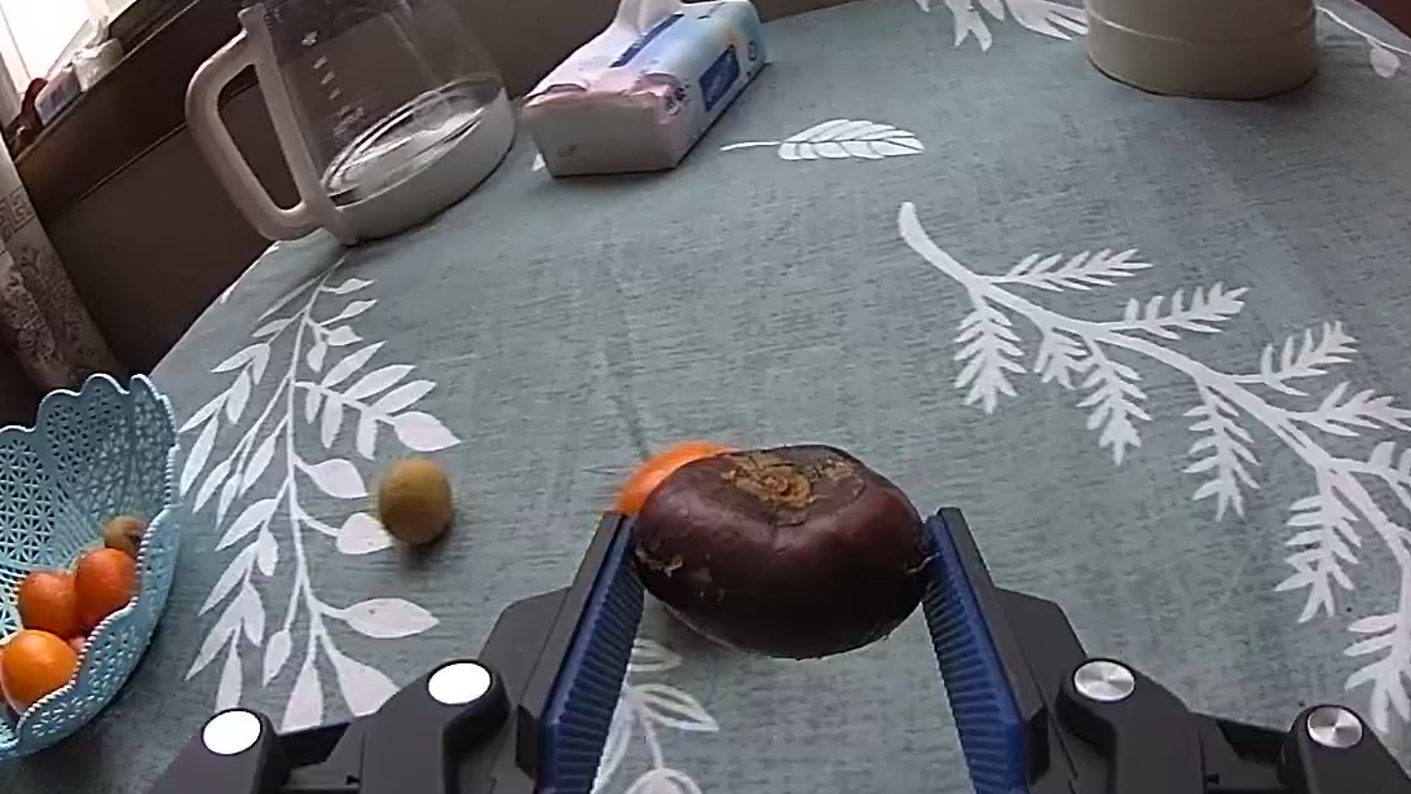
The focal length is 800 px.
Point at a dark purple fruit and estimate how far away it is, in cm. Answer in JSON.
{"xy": [779, 545], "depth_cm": 10.5}
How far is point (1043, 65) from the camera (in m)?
0.38
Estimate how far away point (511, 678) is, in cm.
7.9
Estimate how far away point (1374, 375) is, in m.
0.18
